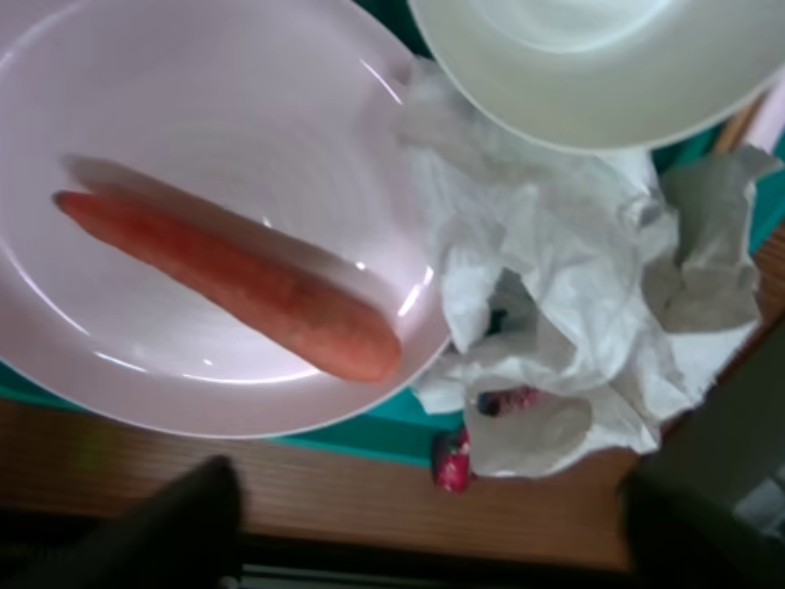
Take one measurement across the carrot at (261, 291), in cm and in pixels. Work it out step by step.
Physical span ≈ 12.5 cm
Edge pixels: (84, 193), (396, 366)
Span in the image = √((396 - 84)² + (366 - 193)²) = 357 px
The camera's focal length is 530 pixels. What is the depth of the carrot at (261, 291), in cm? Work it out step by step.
Depth = focal length × physical span / span in the image = 530 × 12.5 / 357 = 18.6 cm
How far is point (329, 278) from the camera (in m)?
0.21
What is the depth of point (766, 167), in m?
0.16
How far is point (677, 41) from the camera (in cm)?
17.1
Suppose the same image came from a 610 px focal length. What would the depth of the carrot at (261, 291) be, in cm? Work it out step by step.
Depth = focal length × physical span / span in the image = 610 × 12.5 / 357 = 21.4 cm
